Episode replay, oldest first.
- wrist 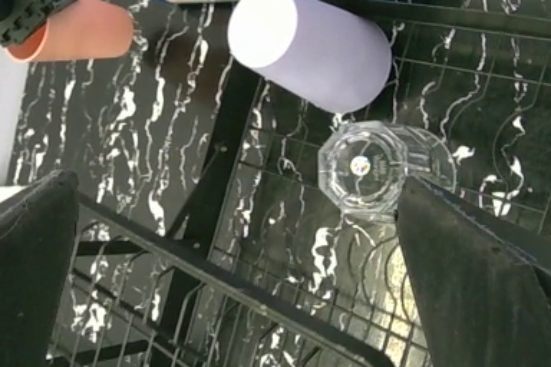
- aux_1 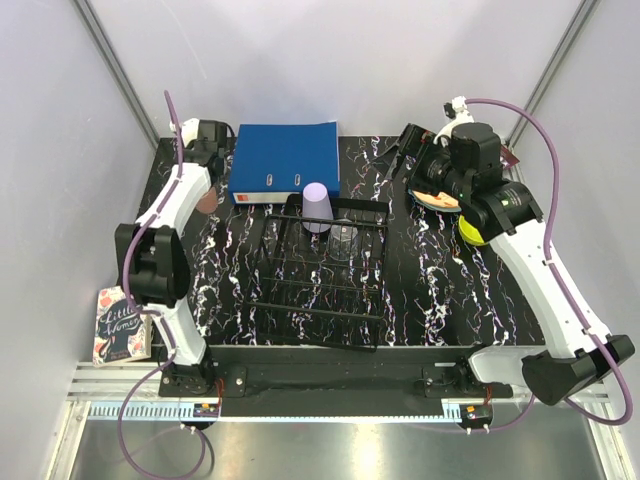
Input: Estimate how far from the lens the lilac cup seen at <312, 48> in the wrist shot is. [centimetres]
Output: 39.5 centimeters.
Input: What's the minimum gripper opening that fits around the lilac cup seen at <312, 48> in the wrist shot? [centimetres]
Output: 7.0 centimeters.
